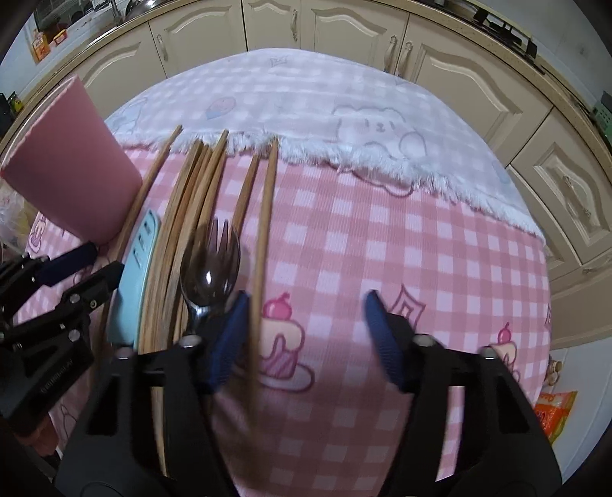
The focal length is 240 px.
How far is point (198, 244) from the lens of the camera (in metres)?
0.12

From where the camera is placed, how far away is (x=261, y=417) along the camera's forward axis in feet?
0.31

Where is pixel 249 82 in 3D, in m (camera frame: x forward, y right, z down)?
(0.208, -0.062, -0.163)

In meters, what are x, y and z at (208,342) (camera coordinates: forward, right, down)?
(0.074, -0.036, 0.039)

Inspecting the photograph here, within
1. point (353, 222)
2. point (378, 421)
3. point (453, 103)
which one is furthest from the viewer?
point (453, 103)

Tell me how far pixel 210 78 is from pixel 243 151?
0.15 m

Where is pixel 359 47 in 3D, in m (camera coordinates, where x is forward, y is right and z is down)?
(0.537, 0.156, -0.569)

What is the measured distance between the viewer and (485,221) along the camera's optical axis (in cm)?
14.5

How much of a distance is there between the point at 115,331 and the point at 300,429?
127mm

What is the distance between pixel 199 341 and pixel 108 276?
0.320 ft

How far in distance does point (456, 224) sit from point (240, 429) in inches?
7.38

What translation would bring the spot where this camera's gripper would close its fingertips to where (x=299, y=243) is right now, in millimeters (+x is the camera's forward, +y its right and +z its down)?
(7, -6, -32)

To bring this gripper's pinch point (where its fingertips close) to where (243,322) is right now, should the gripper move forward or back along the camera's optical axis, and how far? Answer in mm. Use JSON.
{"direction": "back", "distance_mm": 28}

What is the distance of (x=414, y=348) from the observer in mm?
71

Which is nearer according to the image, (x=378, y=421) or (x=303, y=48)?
(x=378, y=421)

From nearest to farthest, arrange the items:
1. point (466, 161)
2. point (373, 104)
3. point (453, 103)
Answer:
point (466, 161), point (373, 104), point (453, 103)

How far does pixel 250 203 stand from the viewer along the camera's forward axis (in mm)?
147

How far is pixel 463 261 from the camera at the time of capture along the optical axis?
13.2cm

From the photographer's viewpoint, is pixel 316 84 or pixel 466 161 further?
pixel 316 84

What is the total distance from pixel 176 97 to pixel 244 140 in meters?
0.14

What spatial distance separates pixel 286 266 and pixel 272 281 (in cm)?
1.2

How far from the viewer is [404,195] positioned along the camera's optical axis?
152 millimetres

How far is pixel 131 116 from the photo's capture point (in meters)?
0.20

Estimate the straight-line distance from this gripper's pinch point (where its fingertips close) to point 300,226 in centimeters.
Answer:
4.4

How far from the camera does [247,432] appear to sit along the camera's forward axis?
91mm

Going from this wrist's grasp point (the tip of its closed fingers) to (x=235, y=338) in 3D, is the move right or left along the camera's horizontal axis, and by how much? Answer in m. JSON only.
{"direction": "left", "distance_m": 0.031}

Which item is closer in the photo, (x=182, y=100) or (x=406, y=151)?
(x=406, y=151)
